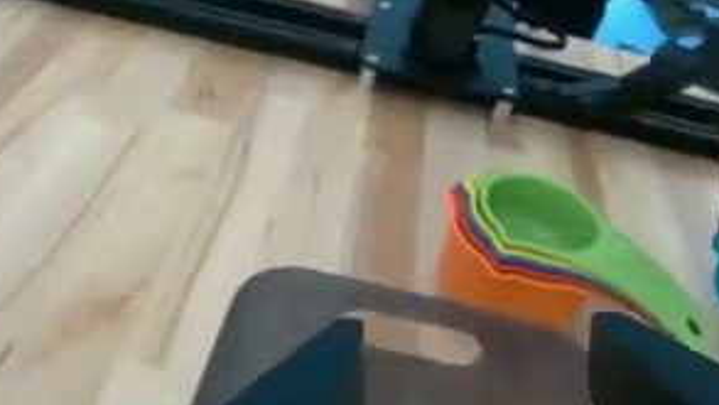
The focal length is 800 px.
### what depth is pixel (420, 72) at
24.1 in

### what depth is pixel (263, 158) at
20.4 in

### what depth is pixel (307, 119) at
22.4 in

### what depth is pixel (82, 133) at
19.6 in

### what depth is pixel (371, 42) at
24.6 in

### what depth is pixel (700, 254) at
21.2 in

